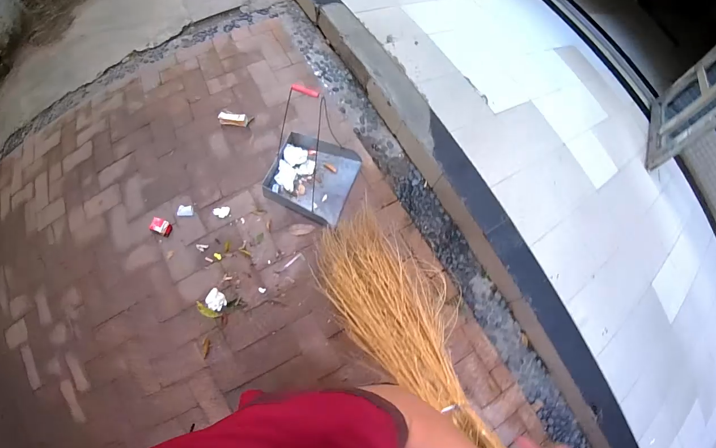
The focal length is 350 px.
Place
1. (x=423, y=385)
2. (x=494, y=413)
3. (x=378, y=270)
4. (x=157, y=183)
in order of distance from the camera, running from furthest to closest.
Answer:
(x=157, y=183) → (x=494, y=413) → (x=378, y=270) → (x=423, y=385)

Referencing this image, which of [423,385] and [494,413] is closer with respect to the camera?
[423,385]

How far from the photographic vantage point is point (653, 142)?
157.4 centimetres

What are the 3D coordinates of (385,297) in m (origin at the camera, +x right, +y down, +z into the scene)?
(0.056, 0.150, 0.705)

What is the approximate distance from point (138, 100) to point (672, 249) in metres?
3.017

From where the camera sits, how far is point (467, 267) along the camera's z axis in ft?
4.504

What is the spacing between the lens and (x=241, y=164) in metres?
1.401

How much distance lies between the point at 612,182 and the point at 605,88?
0.732 metres

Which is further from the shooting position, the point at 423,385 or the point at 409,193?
the point at 409,193

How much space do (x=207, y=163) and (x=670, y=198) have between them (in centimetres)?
259.6

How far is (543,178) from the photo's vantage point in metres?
1.428

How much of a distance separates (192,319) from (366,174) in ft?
3.015

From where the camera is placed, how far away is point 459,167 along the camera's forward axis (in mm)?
1369

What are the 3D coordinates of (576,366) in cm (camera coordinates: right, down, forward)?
(86.6, 59.7, 113.2)

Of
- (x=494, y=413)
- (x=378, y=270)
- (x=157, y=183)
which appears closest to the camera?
(x=378, y=270)

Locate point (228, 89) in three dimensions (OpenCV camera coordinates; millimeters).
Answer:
(-649, -643, 1537)

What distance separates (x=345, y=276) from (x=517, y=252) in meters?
0.796

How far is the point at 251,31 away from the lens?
1.686 metres

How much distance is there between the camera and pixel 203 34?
166.3 centimetres

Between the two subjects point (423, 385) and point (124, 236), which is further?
point (124, 236)

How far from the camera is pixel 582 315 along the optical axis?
1191mm

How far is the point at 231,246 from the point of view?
4.214 ft

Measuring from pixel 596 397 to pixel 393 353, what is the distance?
119.9cm
